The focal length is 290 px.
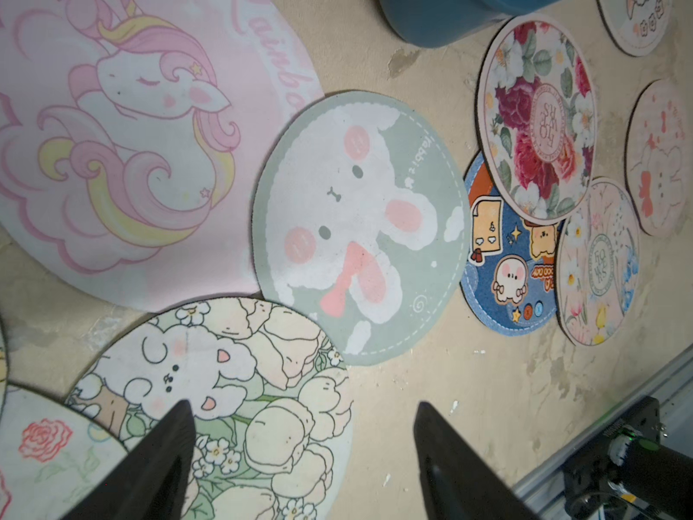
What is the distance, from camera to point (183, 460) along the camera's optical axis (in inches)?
3.28

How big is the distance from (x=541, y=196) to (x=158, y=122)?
1.045ft

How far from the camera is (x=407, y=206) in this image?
22.1 cm

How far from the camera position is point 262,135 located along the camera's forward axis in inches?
6.53

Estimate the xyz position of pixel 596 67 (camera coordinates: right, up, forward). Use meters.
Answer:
(0.257, 0.188, 0.328)

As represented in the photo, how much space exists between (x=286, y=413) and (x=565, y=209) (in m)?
0.317

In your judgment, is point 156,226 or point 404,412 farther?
point 404,412

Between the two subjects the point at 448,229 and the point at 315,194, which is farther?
the point at 448,229

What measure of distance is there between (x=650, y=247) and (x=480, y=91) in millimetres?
330

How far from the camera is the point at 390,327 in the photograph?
0.726 feet

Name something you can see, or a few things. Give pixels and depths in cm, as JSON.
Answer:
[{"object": "unicorn", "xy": [111, 135], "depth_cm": 12.9}, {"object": "white bunny", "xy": [233, 395], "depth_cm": 16.9}]

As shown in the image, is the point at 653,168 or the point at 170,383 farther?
the point at 653,168

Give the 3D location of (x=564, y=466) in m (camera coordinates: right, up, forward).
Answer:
(0.234, -0.210, 0.347)

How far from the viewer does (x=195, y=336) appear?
0.156 m

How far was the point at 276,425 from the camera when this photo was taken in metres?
0.184

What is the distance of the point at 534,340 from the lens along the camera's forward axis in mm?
307

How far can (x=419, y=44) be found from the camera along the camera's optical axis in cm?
19.9

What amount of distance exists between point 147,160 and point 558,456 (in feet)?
1.491
